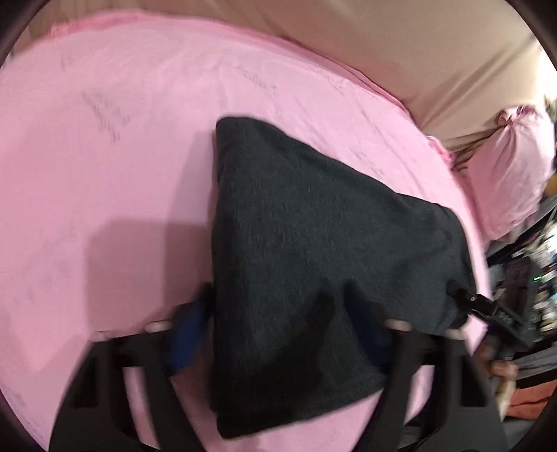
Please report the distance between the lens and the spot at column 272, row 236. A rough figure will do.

Estimated at 13 centimetres.

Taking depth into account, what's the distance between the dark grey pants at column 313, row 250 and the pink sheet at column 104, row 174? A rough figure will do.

16 centimetres or so.

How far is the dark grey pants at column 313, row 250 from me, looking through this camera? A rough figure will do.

14 centimetres or so.

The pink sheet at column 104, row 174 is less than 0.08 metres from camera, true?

No

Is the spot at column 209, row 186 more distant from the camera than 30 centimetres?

No

